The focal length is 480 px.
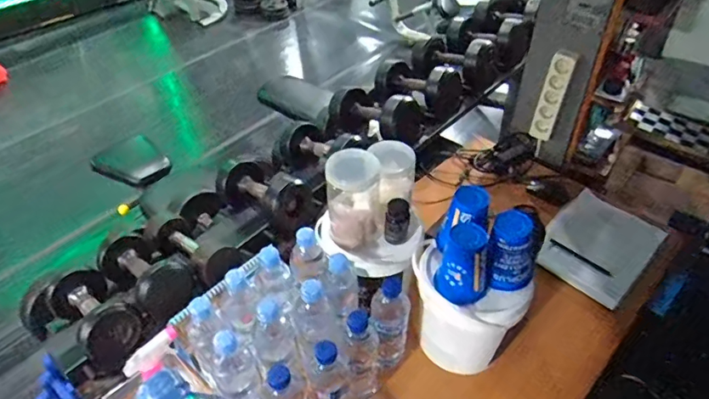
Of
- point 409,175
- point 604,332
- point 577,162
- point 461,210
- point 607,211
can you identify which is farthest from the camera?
point 577,162

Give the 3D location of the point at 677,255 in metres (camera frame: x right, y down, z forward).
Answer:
(0.774, 0.136, 1.163)

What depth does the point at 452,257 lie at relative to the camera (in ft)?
2.529

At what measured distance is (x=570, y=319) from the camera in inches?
41.96

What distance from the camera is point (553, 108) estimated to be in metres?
1.421

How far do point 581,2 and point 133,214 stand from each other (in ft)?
6.288

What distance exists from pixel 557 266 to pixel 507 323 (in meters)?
0.397

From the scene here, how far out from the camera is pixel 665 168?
2284 millimetres

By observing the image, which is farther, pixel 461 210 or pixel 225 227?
pixel 225 227

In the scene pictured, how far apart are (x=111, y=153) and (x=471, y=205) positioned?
1.894m

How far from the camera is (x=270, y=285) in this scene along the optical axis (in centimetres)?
86.2

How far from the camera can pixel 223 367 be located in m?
0.719

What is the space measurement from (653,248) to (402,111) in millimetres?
750

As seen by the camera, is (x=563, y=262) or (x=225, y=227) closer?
(x=563, y=262)

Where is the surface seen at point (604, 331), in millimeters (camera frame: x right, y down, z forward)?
(554, 293, 1073)

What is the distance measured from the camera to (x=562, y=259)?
1162mm

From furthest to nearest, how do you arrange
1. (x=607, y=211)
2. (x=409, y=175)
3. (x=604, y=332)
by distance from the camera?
(x=607, y=211) > (x=604, y=332) > (x=409, y=175)

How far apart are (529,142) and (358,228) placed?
36.58 inches

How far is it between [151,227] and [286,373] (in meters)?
0.652

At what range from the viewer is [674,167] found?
2.276m

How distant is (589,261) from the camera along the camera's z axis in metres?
1.177

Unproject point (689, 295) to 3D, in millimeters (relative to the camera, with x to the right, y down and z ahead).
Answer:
(793, 226, 1146)

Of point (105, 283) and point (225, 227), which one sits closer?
point (105, 283)
